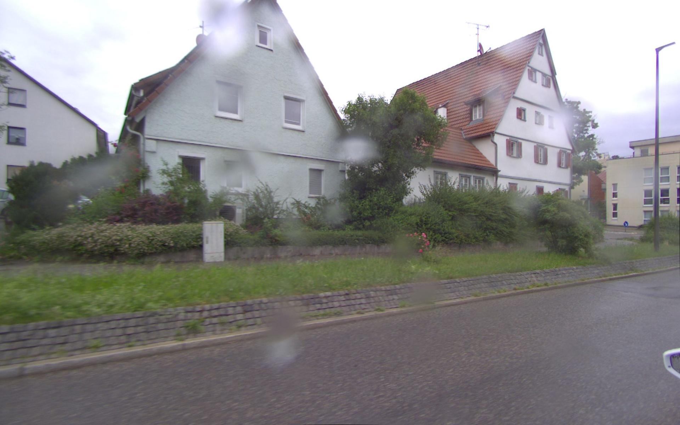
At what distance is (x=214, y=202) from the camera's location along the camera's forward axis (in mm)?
10039

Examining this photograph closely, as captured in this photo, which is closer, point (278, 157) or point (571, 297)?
point (571, 297)

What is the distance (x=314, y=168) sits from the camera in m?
13.3

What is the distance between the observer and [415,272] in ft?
22.2

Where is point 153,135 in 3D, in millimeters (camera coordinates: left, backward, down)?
(5498, -10144, -2239)

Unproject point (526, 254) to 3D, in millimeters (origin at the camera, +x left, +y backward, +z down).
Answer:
(-5439, -10308, 1122)

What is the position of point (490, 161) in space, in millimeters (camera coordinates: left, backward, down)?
(-8409, -19858, -2945)

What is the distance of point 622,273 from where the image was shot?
32.8 feet

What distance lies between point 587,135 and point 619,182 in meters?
27.5

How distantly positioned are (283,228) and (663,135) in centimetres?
5821

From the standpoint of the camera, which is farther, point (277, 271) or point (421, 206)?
point (421, 206)

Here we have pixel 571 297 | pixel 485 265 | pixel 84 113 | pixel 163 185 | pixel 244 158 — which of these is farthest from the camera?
pixel 84 113

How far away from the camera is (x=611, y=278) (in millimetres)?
9054

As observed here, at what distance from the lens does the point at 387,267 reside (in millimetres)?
7111

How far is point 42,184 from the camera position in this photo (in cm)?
979

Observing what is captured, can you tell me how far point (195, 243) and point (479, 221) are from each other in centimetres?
1093

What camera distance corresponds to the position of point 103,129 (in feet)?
93.4

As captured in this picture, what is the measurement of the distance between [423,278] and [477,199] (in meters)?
8.23

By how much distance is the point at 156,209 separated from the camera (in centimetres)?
876

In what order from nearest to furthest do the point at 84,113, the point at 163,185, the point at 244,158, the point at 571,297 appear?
the point at 571,297 → the point at 163,185 → the point at 244,158 → the point at 84,113

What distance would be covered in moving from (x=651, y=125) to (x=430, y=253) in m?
13.2

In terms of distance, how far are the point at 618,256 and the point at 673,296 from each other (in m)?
5.11
